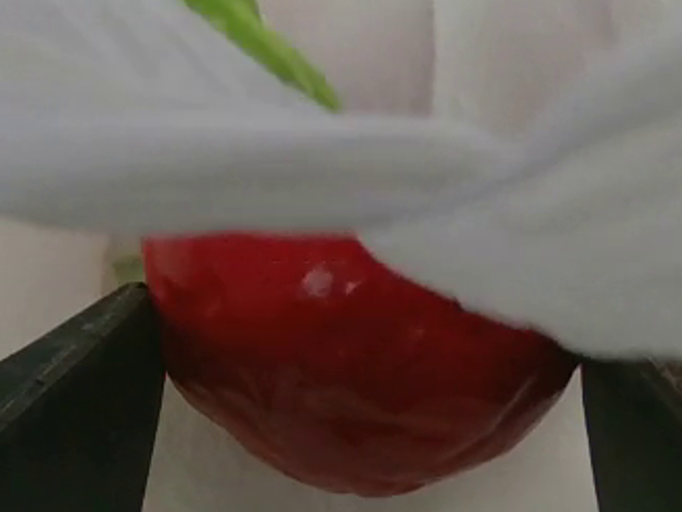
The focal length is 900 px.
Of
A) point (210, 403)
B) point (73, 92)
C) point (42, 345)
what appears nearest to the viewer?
point (42, 345)

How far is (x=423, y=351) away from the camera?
124 millimetres

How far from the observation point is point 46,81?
0.576 ft

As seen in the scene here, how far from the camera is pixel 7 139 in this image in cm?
17.5

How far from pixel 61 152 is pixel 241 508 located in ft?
0.261

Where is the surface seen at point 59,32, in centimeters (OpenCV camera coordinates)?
(-5.5, -4.4, 17.6)

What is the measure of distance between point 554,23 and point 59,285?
118 millimetres

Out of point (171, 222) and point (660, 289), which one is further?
point (660, 289)

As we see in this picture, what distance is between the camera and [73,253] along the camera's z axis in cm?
18.4

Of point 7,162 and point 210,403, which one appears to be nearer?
point 210,403

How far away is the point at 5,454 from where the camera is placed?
0.091 metres

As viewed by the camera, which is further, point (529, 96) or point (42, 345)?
point (529, 96)

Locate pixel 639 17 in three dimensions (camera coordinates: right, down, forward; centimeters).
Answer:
(6.8, -5.4, 19.6)

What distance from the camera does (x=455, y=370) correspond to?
0.411 ft

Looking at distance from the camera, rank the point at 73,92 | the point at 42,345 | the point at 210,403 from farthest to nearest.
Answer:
the point at 73,92 > the point at 210,403 > the point at 42,345

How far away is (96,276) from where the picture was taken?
184 mm

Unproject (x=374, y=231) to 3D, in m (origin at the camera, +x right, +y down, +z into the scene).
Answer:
(0.005, -0.004, 0.125)

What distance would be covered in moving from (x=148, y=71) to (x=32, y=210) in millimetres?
36

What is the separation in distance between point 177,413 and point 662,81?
0.126m

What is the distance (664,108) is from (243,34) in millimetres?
93

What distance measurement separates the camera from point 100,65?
17.6cm

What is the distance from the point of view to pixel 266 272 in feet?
0.408

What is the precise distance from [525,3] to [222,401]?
4.33 inches
